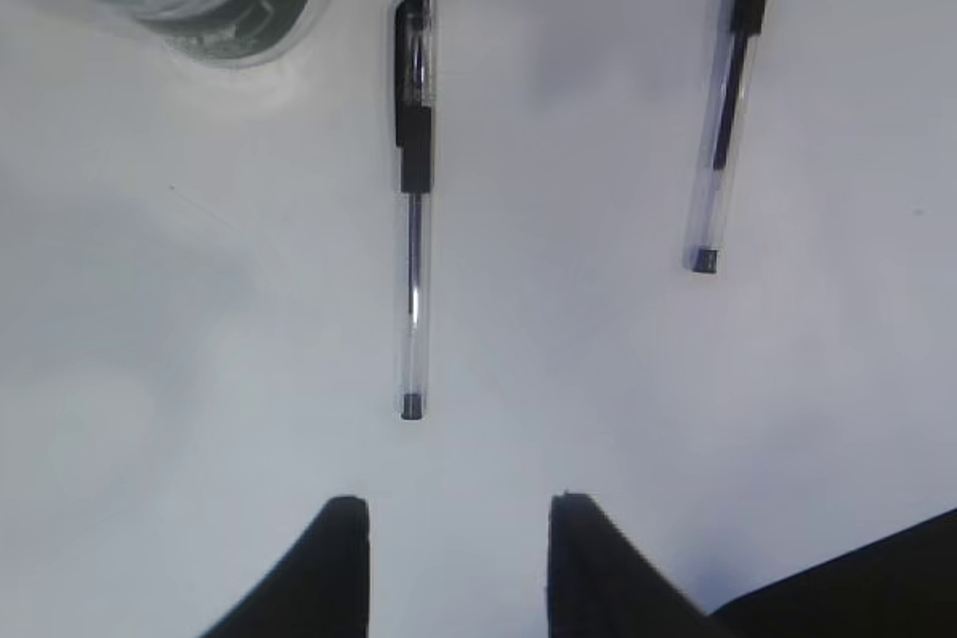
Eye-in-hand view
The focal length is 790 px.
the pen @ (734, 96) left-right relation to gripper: right
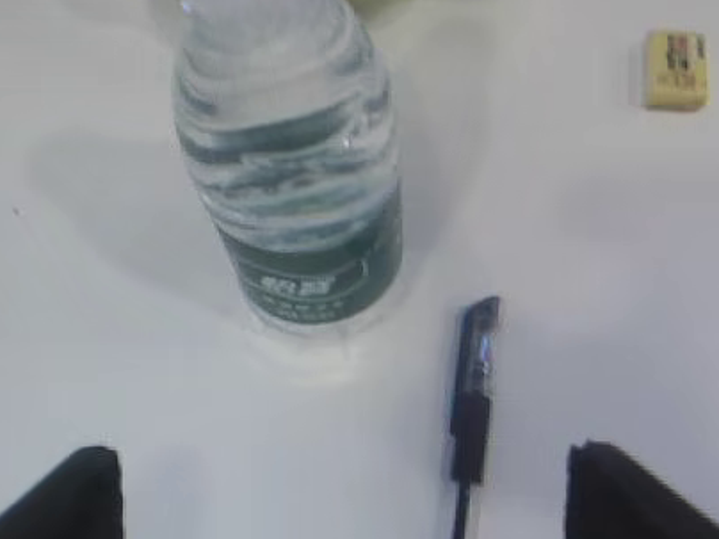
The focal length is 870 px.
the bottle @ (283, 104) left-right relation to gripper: left
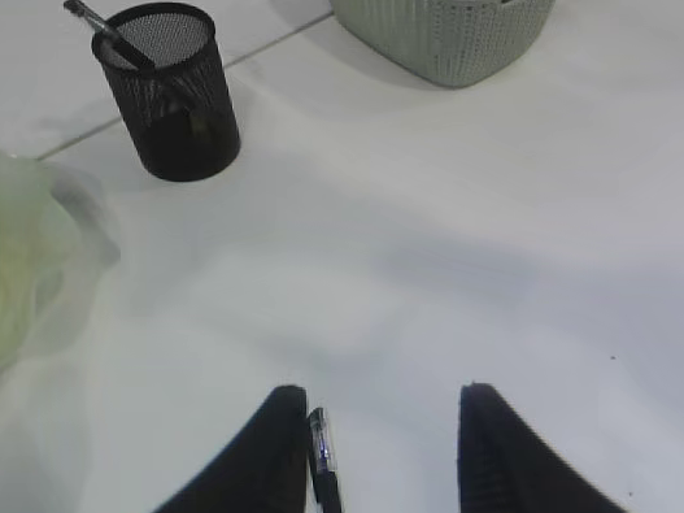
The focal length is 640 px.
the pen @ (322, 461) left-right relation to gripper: left
